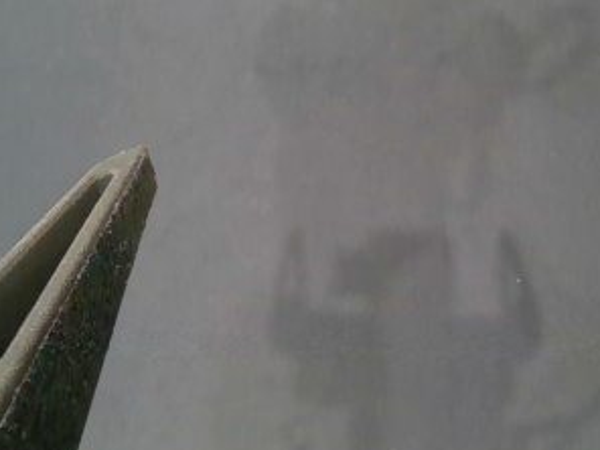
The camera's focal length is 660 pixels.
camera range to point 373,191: 34.0 centimeters
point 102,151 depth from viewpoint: 36.1 centimeters
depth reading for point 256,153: 35.0 centimeters
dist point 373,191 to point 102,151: 14.7 centimeters
